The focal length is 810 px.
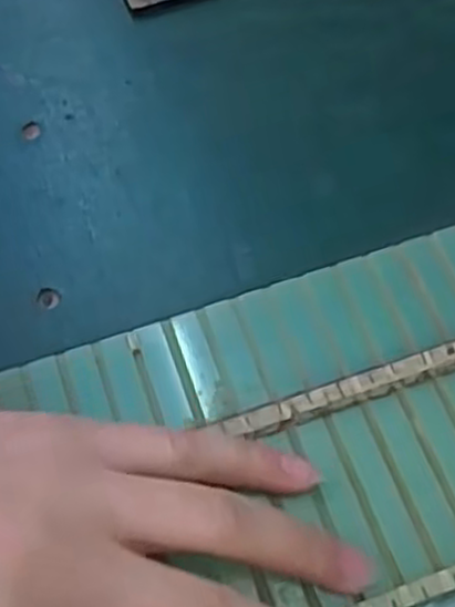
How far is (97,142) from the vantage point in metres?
0.30

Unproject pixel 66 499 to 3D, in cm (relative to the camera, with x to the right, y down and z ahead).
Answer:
(-4.0, 4.8, 20.9)

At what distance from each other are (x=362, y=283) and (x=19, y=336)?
0.380ft

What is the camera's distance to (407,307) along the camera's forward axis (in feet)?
0.91

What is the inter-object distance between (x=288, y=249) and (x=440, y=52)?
0.11 metres

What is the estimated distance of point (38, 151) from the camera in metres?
0.30

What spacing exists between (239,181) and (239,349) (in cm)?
6.5

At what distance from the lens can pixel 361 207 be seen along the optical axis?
291 mm

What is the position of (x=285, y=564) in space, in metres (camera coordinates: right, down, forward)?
(0.014, 0.065, 0.221)

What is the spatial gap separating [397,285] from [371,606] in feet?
0.32

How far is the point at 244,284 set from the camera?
27.7cm

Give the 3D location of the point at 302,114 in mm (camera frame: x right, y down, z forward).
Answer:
(29, -73, 307)

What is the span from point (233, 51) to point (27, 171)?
0.313 feet

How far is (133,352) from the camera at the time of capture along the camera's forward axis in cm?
26.7

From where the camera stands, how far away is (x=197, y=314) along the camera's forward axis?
271 mm

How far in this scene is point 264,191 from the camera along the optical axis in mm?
294

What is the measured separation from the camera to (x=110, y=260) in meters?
0.28

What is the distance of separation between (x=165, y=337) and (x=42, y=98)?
0.11 meters
